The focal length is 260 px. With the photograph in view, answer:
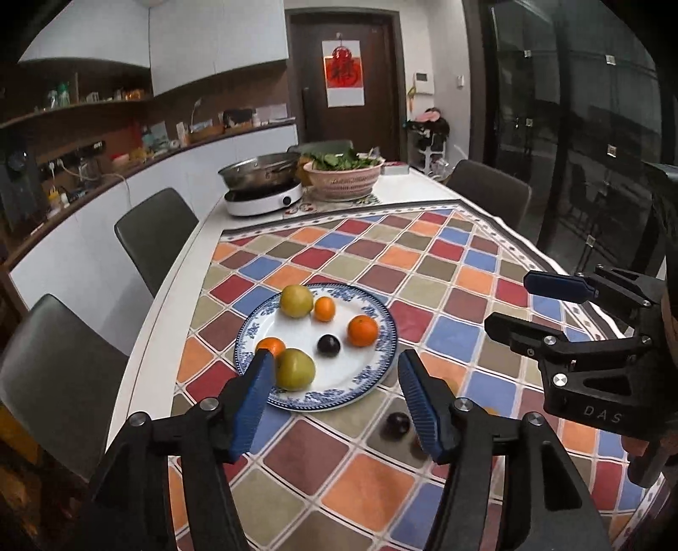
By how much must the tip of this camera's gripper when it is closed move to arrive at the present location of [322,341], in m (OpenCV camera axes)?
(-0.016, 0.030, 0.179)

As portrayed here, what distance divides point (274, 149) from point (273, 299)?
1597 millimetres

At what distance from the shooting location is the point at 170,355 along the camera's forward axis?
12.99 inches

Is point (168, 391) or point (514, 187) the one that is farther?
point (514, 187)

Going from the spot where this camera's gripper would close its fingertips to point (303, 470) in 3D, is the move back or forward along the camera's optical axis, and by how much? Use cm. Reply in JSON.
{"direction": "forward", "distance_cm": 7.8}

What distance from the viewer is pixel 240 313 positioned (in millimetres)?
397

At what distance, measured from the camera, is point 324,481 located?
0.652 feet

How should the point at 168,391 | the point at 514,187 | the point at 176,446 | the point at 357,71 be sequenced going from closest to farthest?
the point at 176,446
the point at 168,391
the point at 514,187
the point at 357,71

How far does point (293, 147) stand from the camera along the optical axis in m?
1.205

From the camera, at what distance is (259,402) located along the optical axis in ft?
0.311

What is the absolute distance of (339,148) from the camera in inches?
45.98

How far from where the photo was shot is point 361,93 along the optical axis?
1799mm

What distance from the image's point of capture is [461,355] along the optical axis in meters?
0.299

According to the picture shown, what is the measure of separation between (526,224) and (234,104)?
89.42 inches

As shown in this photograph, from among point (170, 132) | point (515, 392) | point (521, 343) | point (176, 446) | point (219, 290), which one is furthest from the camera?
point (170, 132)

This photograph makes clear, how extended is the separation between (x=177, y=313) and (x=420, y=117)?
2218mm

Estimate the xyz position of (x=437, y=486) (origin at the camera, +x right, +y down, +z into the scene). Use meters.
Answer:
(0.095, 0.188, 0.180)

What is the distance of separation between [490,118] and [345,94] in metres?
1.215

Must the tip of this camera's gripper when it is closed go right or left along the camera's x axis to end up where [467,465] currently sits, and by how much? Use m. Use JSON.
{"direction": "right", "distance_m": 0.035}

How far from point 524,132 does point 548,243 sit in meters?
0.717

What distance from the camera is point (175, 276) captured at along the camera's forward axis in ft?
1.650

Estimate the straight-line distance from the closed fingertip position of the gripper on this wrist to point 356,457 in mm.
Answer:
159

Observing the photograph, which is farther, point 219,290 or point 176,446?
point 219,290

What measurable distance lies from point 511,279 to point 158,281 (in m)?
0.889

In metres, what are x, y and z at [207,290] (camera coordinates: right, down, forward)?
(-0.245, 0.005, 0.452)

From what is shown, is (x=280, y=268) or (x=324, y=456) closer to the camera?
(x=324, y=456)

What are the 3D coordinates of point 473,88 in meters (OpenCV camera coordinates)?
(0.947, -1.380, 1.212)
